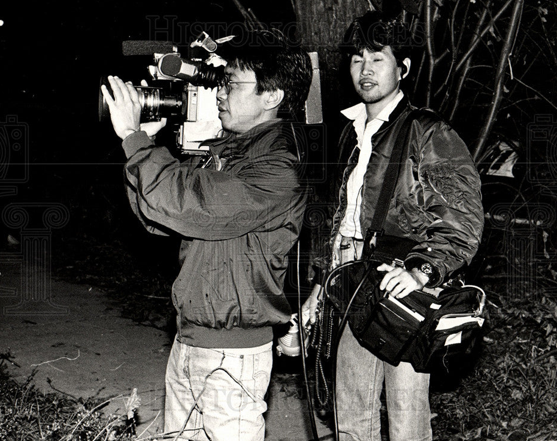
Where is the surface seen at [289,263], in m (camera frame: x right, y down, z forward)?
(0.07, 0.28, 4.32)

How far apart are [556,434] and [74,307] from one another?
394 cm

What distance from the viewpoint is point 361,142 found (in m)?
2.49

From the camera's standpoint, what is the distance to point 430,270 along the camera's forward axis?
7.11 ft

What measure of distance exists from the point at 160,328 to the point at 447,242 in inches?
139

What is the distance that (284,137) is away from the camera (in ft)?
7.11

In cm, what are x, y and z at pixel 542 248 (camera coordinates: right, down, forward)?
(198, 21, 505)

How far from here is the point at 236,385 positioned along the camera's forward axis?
2153 mm

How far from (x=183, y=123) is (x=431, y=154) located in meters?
0.87

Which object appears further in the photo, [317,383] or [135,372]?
[135,372]

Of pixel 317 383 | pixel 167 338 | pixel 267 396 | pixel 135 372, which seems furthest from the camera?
pixel 167 338

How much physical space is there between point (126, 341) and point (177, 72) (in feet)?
10.00

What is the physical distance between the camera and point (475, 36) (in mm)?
4139

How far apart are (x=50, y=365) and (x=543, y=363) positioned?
3.07 metres

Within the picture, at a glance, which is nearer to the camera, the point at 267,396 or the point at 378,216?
the point at 378,216

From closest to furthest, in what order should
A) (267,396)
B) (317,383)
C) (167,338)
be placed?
(317,383) → (267,396) → (167,338)

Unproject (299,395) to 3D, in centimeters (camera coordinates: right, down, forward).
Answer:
(12, 103, 399)

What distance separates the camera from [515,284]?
5.01 metres

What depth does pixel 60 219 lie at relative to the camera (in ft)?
29.8

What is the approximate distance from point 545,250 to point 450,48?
1.69 m

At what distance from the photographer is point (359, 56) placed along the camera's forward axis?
2453 millimetres

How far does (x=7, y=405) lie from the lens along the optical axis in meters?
3.49

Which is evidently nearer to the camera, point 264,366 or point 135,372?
point 264,366
